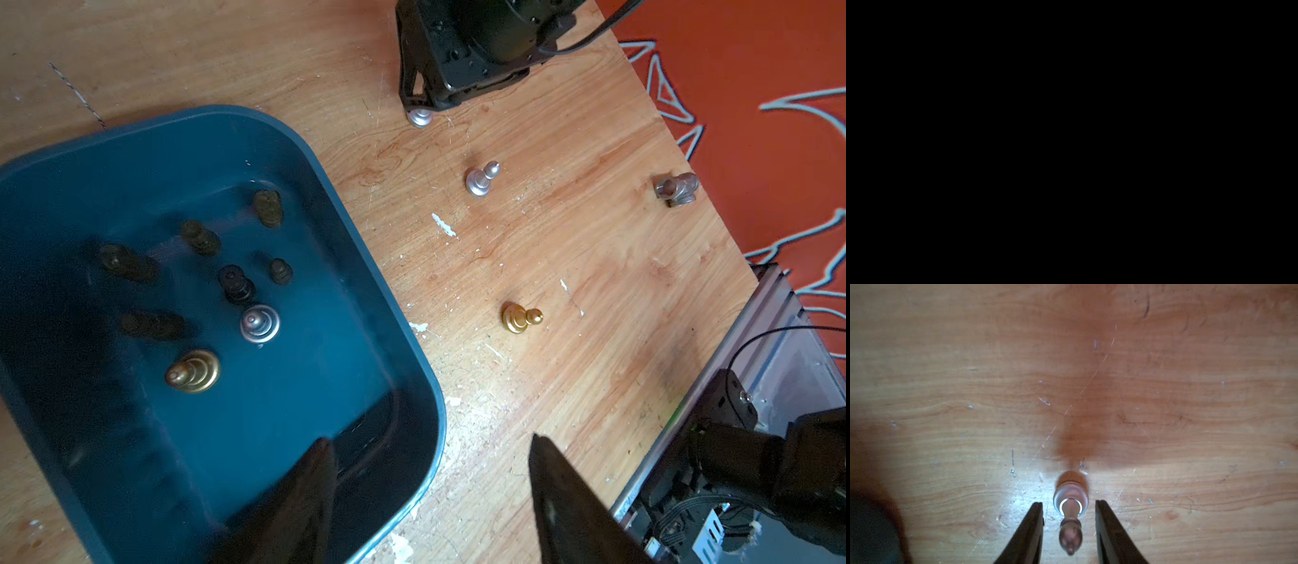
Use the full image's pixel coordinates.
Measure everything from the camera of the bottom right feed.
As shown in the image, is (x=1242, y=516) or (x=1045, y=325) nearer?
(x=1045, y=325)

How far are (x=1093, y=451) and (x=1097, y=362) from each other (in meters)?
0.058

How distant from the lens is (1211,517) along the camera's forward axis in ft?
0.397

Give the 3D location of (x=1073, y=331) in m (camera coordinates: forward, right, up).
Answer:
(0.098, 0.003, 0.051)

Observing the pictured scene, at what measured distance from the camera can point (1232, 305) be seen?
0.094 m

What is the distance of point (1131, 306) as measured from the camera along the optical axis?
0.311 ft

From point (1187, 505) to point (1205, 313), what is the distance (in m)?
0.123

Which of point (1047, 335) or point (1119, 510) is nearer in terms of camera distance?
point (1047, 335)

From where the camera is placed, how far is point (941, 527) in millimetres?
127

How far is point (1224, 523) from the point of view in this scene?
0.400 feet

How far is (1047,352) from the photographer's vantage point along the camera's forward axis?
10.1 centimetres

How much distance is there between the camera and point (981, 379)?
105 mm

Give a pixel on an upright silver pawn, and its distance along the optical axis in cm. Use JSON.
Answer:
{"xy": [1069, 517], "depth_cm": 9.4}

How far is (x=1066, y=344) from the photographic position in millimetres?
100

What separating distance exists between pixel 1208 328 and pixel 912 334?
18.6 centimetres

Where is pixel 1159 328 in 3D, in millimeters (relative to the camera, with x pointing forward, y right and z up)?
(97, 56, 53)

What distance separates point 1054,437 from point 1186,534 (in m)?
0.127
